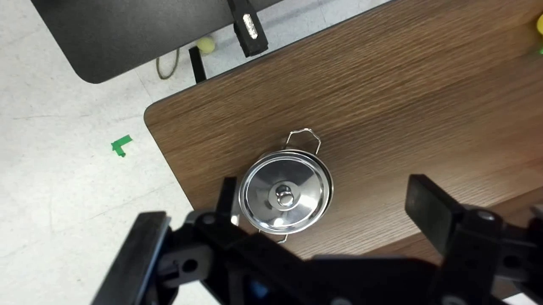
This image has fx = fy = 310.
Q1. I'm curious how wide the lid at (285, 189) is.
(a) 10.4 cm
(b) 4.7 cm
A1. (a)

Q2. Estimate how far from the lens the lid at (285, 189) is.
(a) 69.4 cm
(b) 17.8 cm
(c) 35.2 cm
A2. (c)

